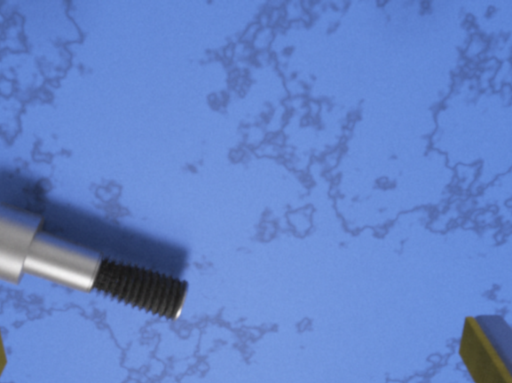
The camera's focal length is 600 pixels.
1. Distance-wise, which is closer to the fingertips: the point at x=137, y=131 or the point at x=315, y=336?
The point at x=137, y=131.
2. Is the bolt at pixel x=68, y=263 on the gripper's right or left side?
Left.
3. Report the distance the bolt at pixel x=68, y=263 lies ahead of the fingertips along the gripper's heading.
7.1 cm.
